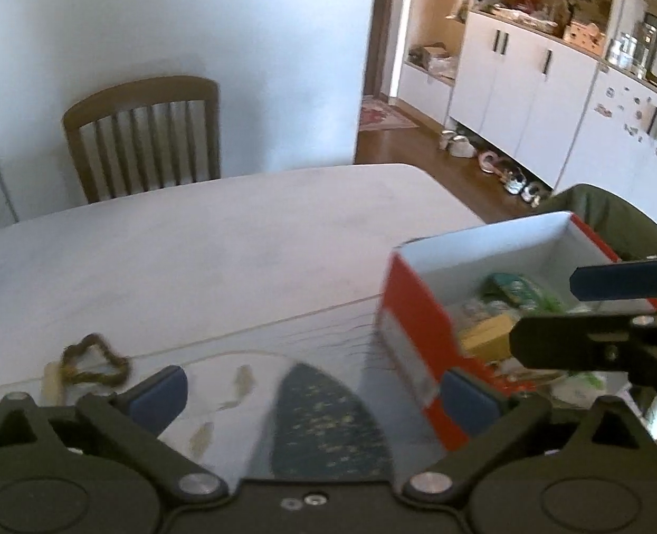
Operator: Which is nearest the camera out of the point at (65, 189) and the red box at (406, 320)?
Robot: the red box at (406, 320)
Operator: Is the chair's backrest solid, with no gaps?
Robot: No, it has vertical slats.
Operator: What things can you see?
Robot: Table, wooden chair, open box with packets, cabinets, shoes, rug, brown looped object, black gripper parts.
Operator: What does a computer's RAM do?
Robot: It temporarily holds the data and programs that the computer is using.
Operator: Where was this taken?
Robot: It looks like a room in a home, with a pale table in front and white cabinets behind.
